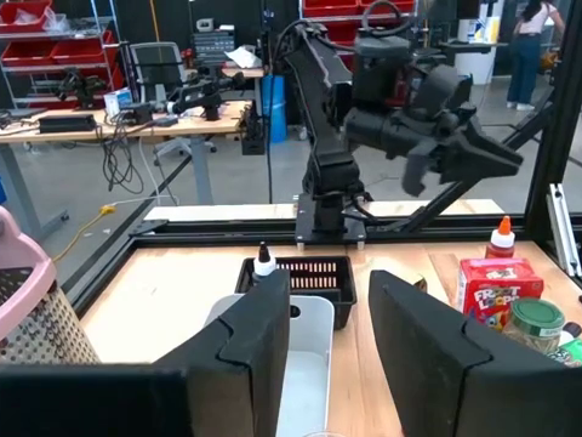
| direct distance the surface at (20,358)–the surface at (9,160) | 8.7 feet |
| lens-to-surface at (9,160) distance | 7.9 feet |
| the surface at (500,369) → the surface at (221,185) length | 10.7 feet |
